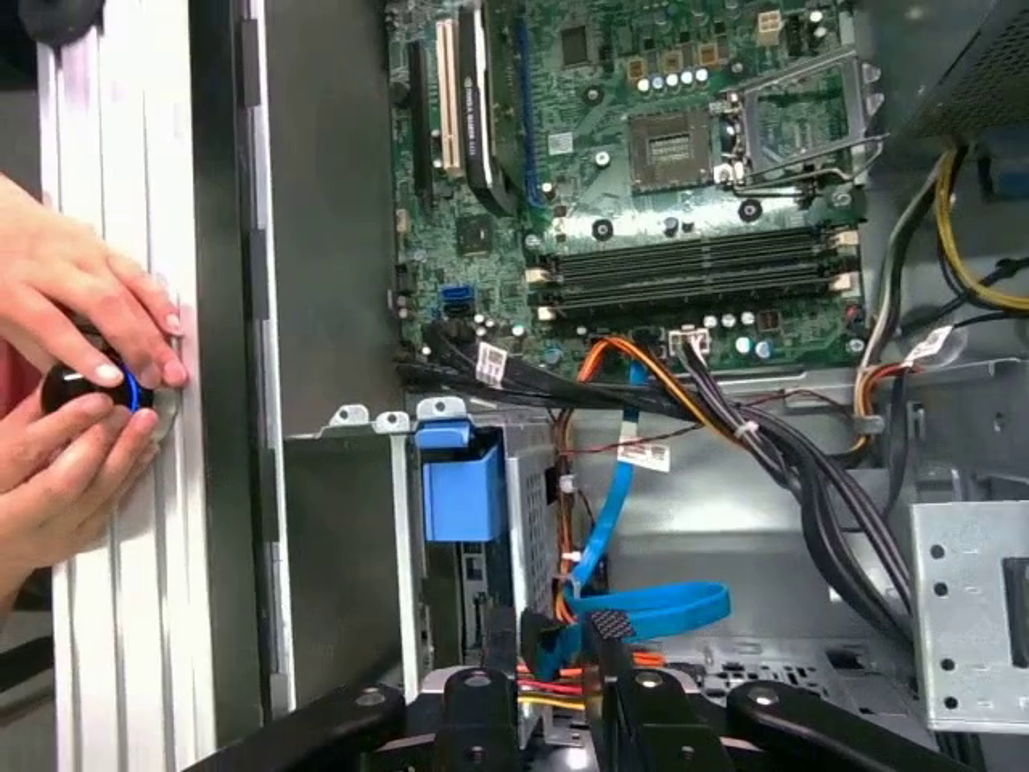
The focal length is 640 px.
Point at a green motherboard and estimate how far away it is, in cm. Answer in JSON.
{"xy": [627, 168], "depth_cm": 34.0}
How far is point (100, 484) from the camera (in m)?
0.388
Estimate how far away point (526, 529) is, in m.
0.224
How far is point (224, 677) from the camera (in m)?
0.213
